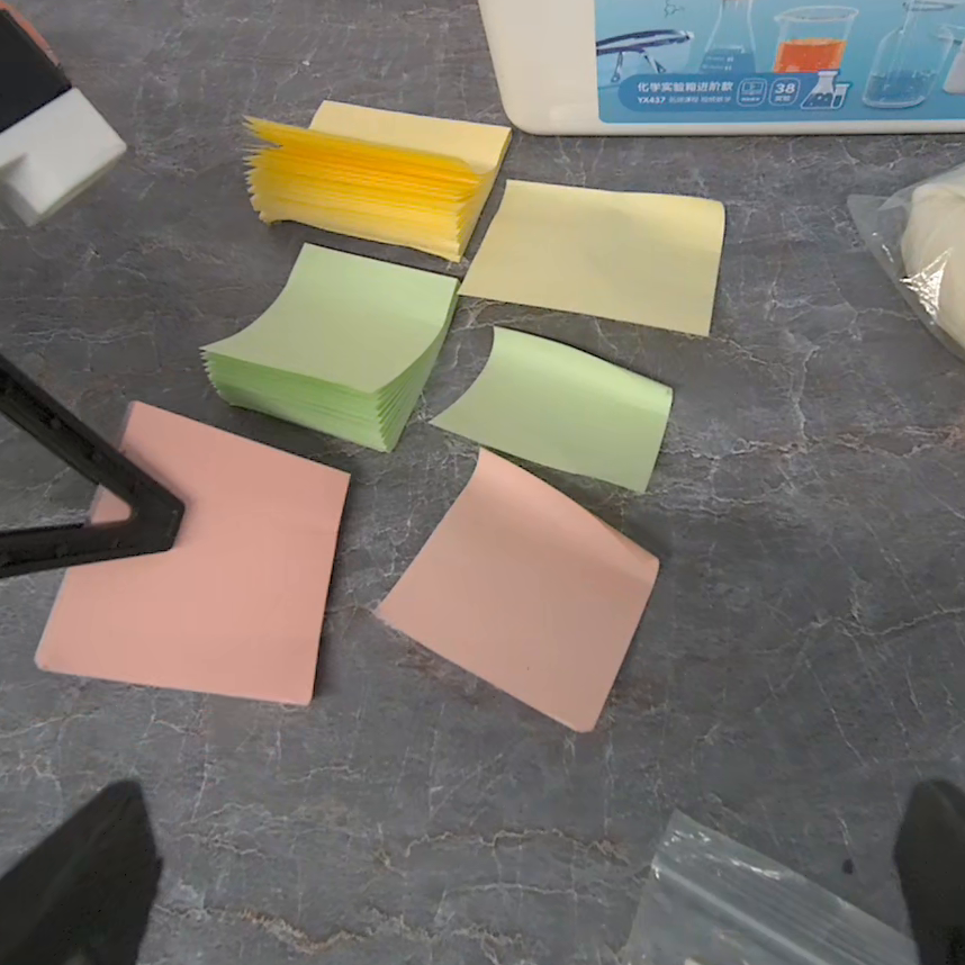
Query: If a strip of tape covers one side edge of the picture far enough to hide the pink page @ (200,616) but not the green page @ (552,405), which edge is it on: left or right?
Result: left
Query: If the pink page @ (200,616) and the green page @ (552,405) were both pushed rightward across the camera's view, which of the pink page @ (200,616) or the green page @ (552,405) would be in the lead?
Result: the green page
